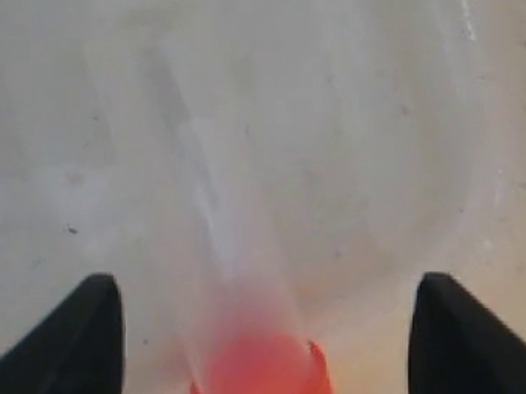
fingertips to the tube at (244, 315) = 8 centimeters
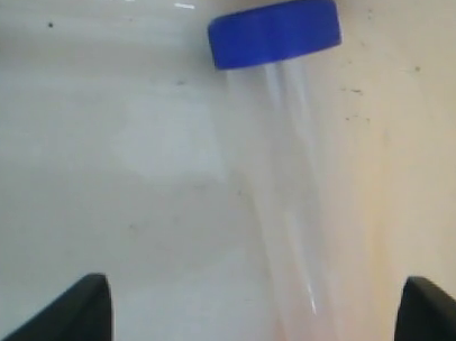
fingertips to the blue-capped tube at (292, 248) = 5 centimeters
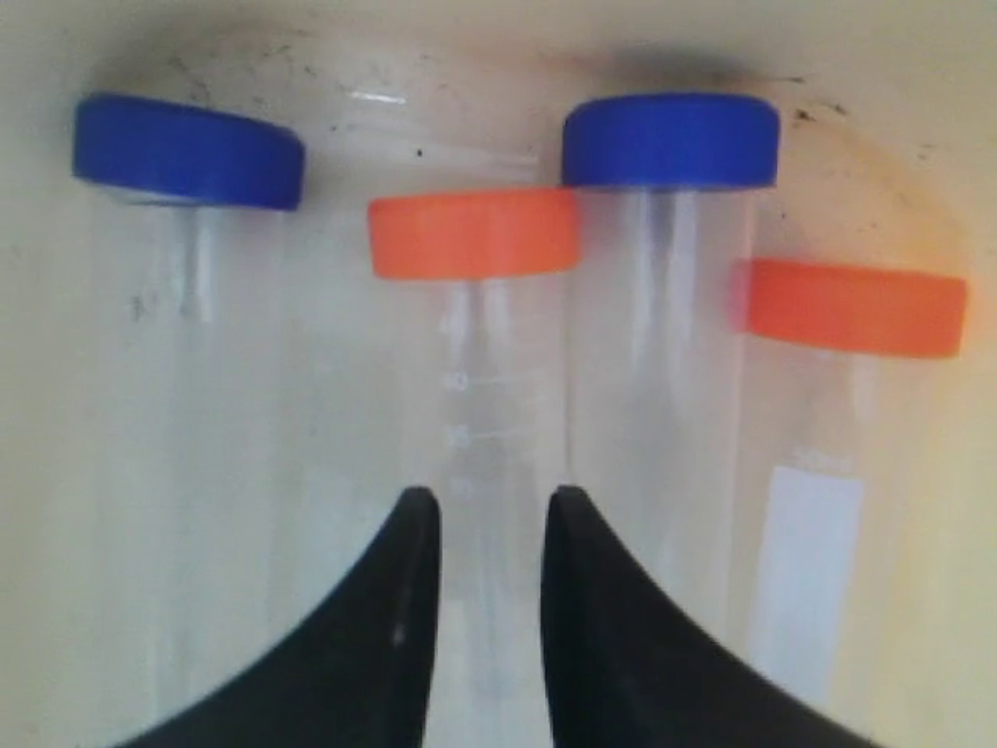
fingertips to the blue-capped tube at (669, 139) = 7 centimeters
